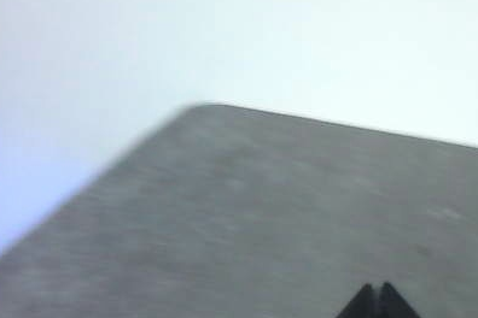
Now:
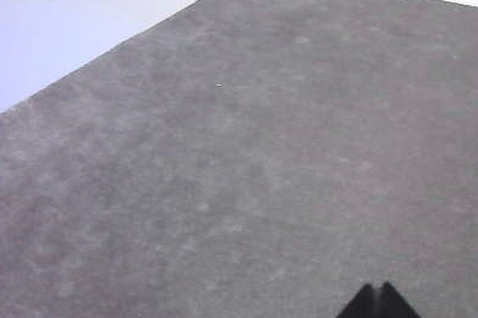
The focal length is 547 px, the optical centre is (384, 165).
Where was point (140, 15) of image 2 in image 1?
[76, 143]
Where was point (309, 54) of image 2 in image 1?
[242, 200]
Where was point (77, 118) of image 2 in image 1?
[24, 294]
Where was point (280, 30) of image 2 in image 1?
[215, 174]
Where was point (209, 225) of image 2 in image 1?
out of view
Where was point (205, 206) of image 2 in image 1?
out of view
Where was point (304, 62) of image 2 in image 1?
[237, 209]
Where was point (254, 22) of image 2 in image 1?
[190, 166]
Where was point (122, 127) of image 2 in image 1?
[66, 300]
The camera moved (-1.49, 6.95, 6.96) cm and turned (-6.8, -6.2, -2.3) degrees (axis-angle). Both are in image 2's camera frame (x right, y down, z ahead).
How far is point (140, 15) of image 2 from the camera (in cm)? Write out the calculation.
Same point in image 1: (76, 143)
Lens distortion: small
Without the rotation = (76, 143) rotated by (6.8, 6.2, 2.3) degrees = (149, 69)
Disparity in y = 69 - 15 = 54 px
Pixels from centre = 69 - 165 = -96 px
Depth = (focal length * move down - pixels from centre * move ahead) / disparity = (547 * 6.95 - (-96) * 6.96) / 54 = (3801.65 - (-668.16)) / 54 = 4469.81 / 54 = 82.8 cm
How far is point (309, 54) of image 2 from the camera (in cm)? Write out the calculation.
Same point in image 1: (242, 200)
Lens distortion: small
Without the rotation = (242, 200) rotated by (6.8, 6.2, 2.3) degrees = (304, 130)
Disparity in y = 130 - 54 = 76 px
Pixels from centre = 130 - 165 = -35 px
Depth = (focal length * move down - pixels from centre * move ahead) / disparity = (547 * 6.95 - (-35) * 6.96) / 76 = (3801.65 - (-243.6)) / 76 = 4045.25 / 76 = 53.2 cm
